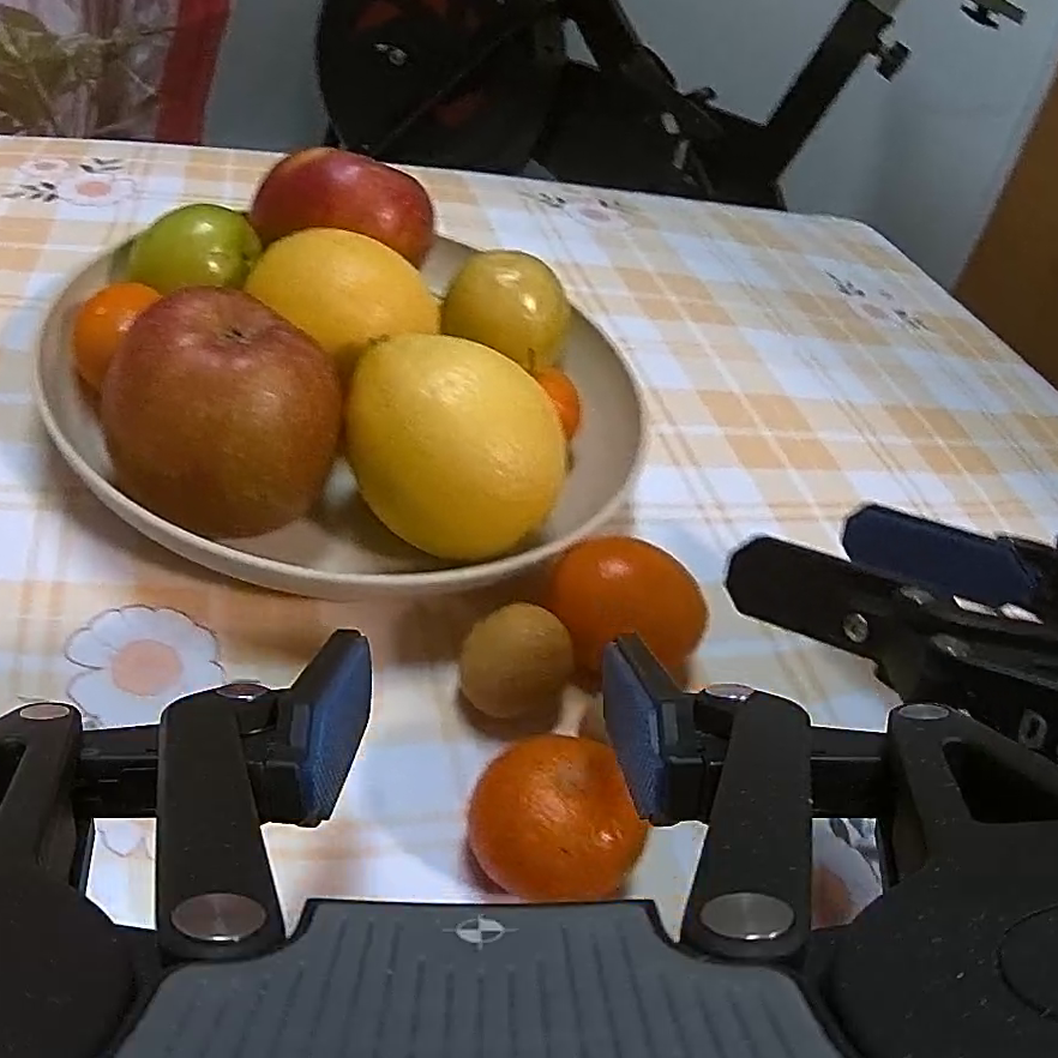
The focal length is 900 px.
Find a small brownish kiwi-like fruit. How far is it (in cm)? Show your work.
Pixel: (516, 661)
Edges: (492, 724), (539, 607)
Span in the image = √((539 - 492)² + (724 - 607)²) = 126 px
Physical span ≈ 3.1 cm
Depth = focal length × physical span / span in the image = 900 × 3.1 / 126 = 22.1 cm
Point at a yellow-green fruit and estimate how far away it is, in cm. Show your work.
Pixel: (508, 307)
Edges: (453, 278), (567, 331)
Span in the image = √((567 - 453)² + (331 - 278)²) = 126 px
Physical span ≈ 4.3 cm
Depth = focal length × physical span / span in the image = 900 × 4.3 / 126 = 30.7 cm
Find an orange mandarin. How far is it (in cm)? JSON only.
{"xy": [627, 601], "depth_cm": 22.1}
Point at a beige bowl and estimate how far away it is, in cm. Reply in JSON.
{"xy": [609, 457], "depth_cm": 28.3}
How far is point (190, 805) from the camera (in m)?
0.077
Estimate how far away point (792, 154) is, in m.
1.118
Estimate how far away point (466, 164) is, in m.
1.400
